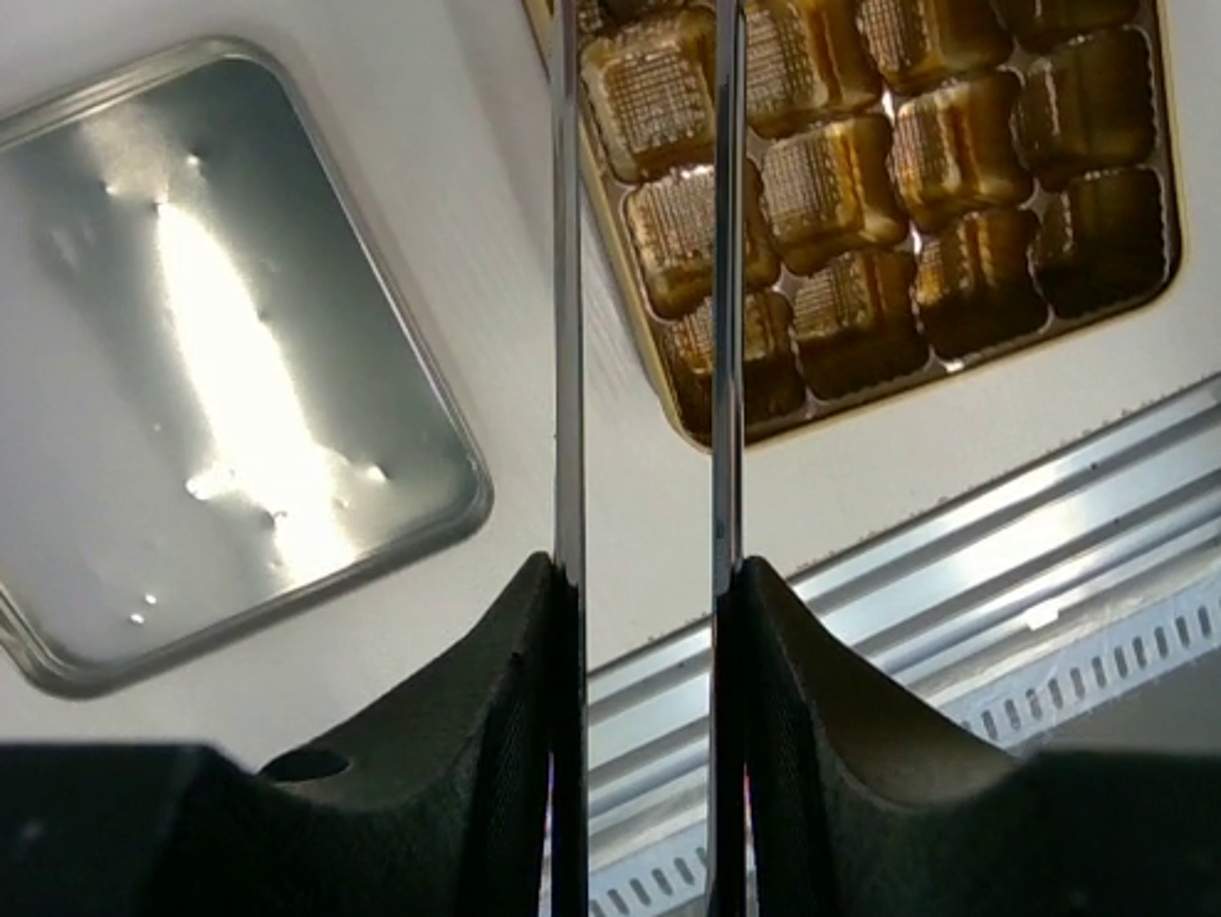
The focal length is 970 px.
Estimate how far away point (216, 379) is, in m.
0.336
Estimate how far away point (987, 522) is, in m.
0.407
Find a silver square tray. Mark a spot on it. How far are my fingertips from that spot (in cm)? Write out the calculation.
Where the fingertips would meet: at (647, 584), depth ~ 14.9 cm
Silver square tray: at (176, 359), depth ~ 33.1 cm
Ahead = object depth - fingertip depth = 33.1 - 14.9 = 18.2 cm
Right of the fingertips ~ -16.6 cm
Down from the fingertips ~ -5.4 cm
Total distance = sqrt(ahead**2 + right**2 + down**2) = sqrt(18.2**2 + (-16.6)**2 + (-5.4)**2) = 25.2 cm
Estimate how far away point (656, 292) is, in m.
0.327
